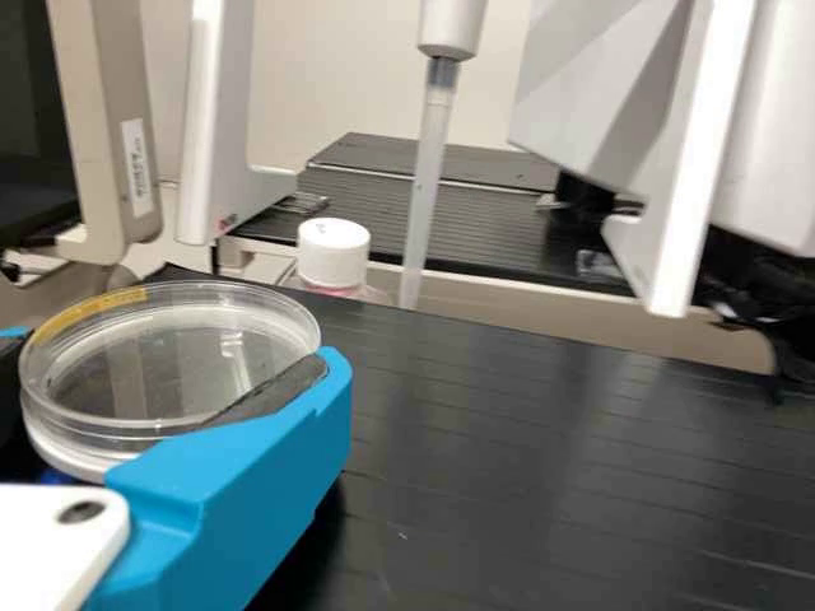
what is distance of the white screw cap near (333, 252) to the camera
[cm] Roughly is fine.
30 cm
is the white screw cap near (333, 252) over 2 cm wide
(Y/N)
Y
